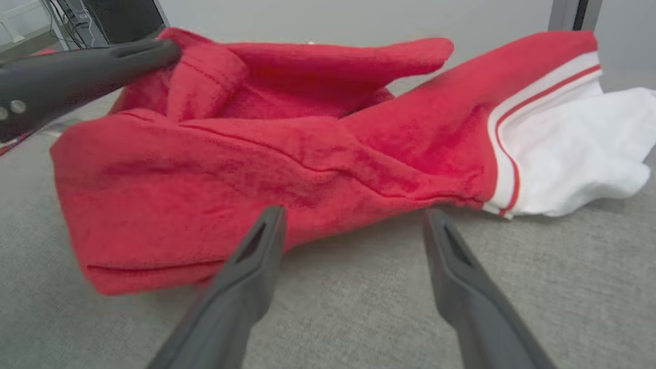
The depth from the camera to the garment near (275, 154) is 14 centimetres.
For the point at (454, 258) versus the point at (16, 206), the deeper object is the point at (16, 206).
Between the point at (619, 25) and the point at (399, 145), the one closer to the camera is the point at (399, 145).
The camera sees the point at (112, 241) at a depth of 15 centimetres.
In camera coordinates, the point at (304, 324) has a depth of 14 centimetres.
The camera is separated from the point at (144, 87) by 16 centimetres.
